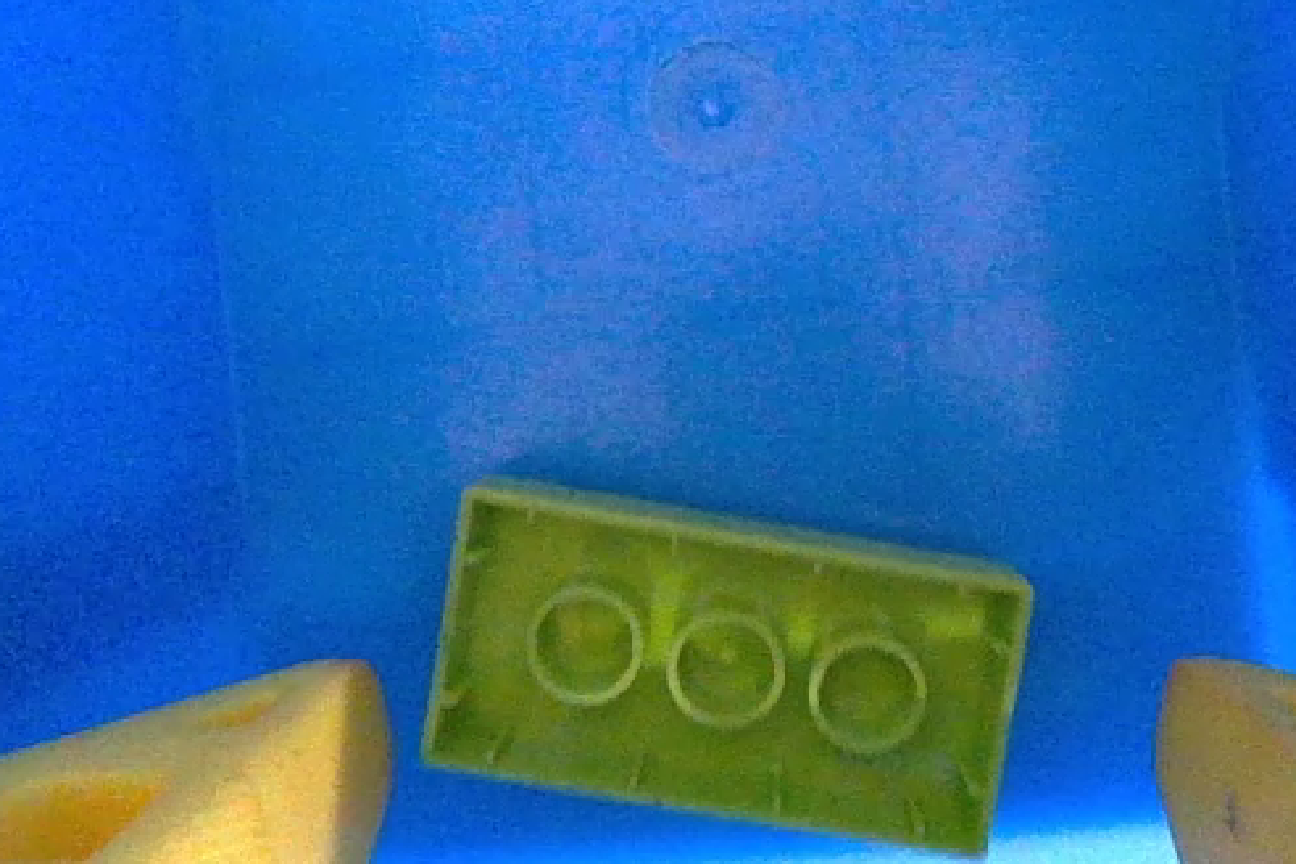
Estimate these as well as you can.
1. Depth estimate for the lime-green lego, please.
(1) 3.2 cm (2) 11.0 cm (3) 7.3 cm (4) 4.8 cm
(2) 11.0 cm
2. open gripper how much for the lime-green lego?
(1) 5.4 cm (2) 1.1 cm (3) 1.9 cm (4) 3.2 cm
(4) 3.2 cm
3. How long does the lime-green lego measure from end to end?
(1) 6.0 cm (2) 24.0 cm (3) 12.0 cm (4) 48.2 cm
(1) 6.0 cm
